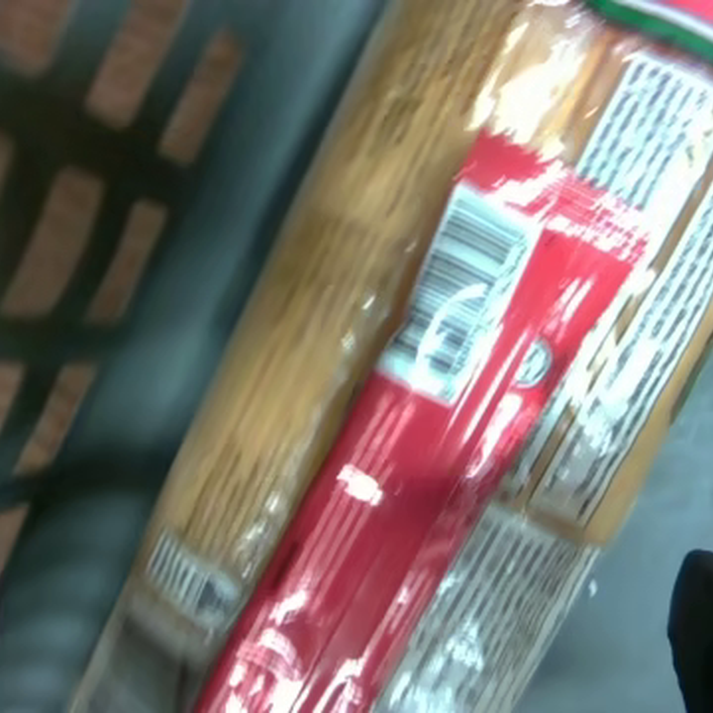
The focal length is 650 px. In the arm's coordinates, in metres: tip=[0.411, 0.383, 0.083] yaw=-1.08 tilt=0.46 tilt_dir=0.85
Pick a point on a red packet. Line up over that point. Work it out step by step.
Red packet: pixel (539, 244)
Going straight down, the gripper lands at: (330, 555)
Error right in the picture ≈ 0.034 m
Error up in the picture ≈ 0.052 m
Picture right, in the arm's axes = (cos(yaw), sin(yaw)) = (cos(-1.08), sin(-1.08)) = (0.471, -0.882)
Picture up, in the arm's axes = (-sin(yaw), cos(yaw)) = (0.882, 0.471)
Move = error right · picture right + error up · picture up = 0.034 · (0.471, -0.882) + 0.052 · (0.882, 0.471) = (0.062, -0.005) m
Goal = tip + move = (0.411, 0.383) + (0.062, -0.005) = (0.473, 0.378) m
Distance to move = √(0.062² + (-0.005)²) = 0.062 m
Lined up already (within 0.02 m)? 0.062 ≥ 0.02, so no
